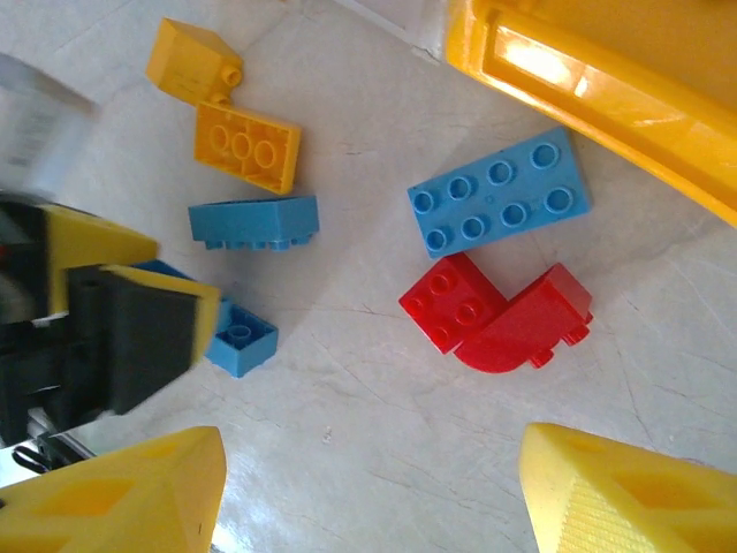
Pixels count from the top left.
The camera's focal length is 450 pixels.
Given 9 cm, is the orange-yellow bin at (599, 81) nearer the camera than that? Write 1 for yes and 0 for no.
0
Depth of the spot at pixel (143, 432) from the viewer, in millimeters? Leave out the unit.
388
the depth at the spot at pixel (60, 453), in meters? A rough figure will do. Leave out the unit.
0.46
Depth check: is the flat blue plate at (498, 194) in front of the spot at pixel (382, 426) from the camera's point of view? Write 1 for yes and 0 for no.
1
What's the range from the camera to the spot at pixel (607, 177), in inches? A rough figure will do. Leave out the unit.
7
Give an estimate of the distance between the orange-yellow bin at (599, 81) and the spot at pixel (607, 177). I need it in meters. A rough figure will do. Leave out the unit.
0.05
